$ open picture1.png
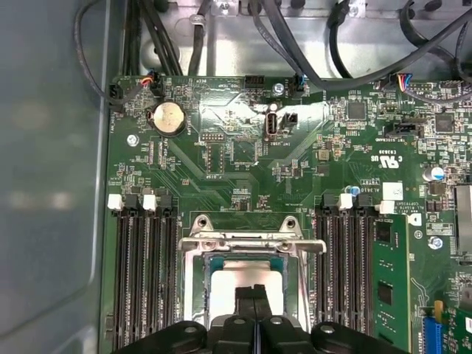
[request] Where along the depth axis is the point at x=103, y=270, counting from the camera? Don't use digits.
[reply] eighteen centimetres
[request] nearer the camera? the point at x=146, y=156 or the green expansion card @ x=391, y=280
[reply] the green expansion card @ x=391, y=280
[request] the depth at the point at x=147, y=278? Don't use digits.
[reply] eighteen centimetres
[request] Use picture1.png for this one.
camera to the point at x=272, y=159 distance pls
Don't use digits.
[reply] nineteen centimetres
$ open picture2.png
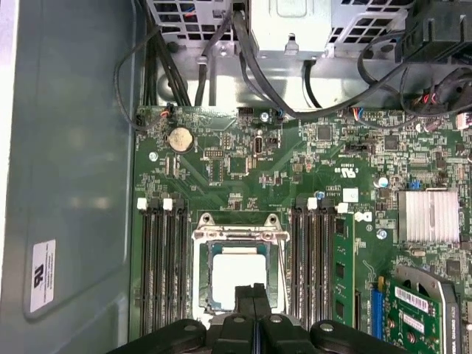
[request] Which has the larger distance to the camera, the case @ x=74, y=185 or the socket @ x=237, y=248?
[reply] the socket
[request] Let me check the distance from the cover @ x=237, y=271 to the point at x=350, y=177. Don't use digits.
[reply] twelve centimetres
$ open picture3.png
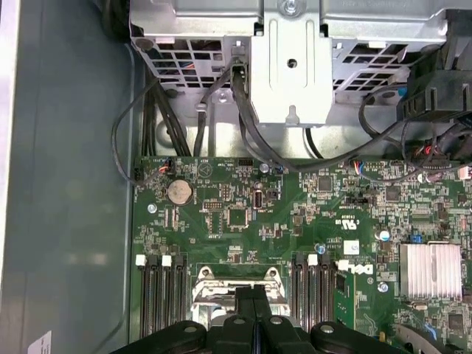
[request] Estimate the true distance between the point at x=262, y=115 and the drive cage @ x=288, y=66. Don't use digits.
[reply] three centimetres
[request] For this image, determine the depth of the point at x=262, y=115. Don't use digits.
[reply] seventeen centimetres
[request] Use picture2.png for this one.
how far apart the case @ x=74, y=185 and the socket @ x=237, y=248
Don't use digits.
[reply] thirteen centimetres
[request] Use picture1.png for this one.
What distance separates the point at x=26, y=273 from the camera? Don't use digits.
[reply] twelve centimetres
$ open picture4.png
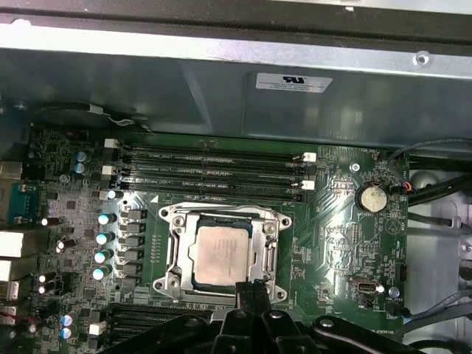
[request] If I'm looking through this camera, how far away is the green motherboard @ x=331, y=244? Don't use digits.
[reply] twenty-three centimetres
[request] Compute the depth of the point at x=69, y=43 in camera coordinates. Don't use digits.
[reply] eight centimetres
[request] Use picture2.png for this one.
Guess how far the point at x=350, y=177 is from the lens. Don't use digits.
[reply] twenty-five centimetres
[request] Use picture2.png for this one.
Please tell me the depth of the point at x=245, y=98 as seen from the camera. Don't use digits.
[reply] twenty-seven centimetres
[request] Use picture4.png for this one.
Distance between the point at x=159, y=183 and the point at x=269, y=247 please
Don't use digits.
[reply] ten centimetres
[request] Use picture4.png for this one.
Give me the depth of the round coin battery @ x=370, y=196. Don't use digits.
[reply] twenty-two centimetres
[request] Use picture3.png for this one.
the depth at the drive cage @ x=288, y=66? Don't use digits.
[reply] seventeen centimetres
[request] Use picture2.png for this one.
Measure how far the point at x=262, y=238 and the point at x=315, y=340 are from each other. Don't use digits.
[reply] fourteen centimetres
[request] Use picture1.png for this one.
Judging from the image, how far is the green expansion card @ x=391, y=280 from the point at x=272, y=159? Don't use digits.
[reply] ten centimetres
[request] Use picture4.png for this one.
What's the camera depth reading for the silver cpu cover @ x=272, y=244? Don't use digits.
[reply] twenty-two centimetres
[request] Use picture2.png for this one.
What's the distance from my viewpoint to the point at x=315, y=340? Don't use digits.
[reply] ten centimetres
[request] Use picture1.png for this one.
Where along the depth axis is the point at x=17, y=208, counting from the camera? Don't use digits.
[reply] eleven centimetres
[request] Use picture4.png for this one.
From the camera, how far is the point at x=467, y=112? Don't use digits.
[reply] fourteen centimetres
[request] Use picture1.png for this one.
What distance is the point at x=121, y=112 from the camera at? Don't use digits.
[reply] nineteen centimetres
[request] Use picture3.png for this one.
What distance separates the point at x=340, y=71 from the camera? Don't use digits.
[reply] twenty-two centimetres
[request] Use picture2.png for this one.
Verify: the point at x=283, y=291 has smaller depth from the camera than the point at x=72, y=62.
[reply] no
